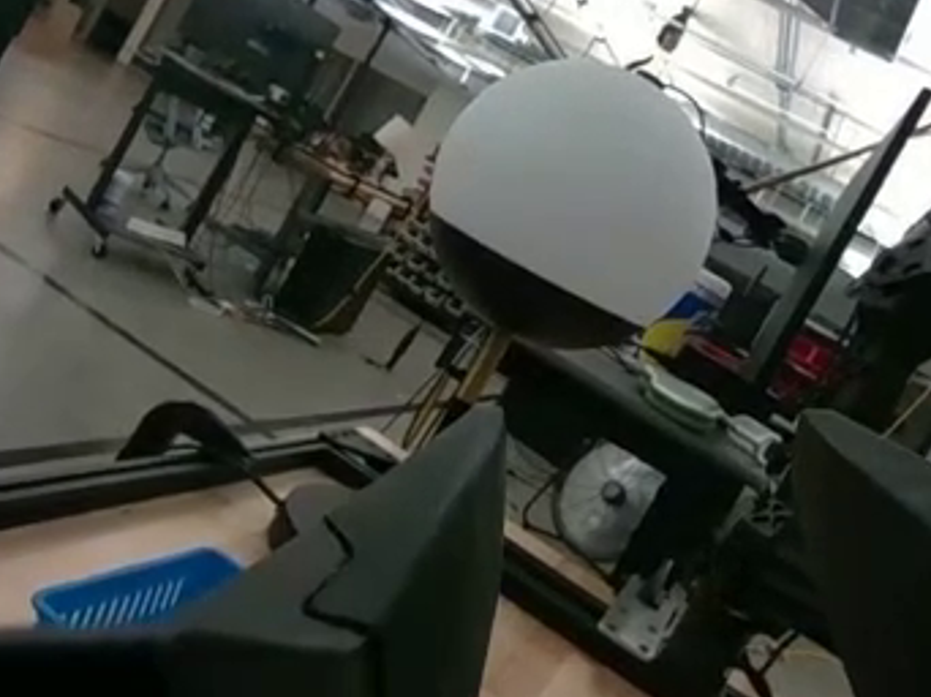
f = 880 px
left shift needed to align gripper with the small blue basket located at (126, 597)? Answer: yes
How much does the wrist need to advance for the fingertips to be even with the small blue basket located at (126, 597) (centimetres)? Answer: approximately 22.4 cm
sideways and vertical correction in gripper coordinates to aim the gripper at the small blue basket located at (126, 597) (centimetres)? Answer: 21.2 cm to the left, then 21.0 cm down
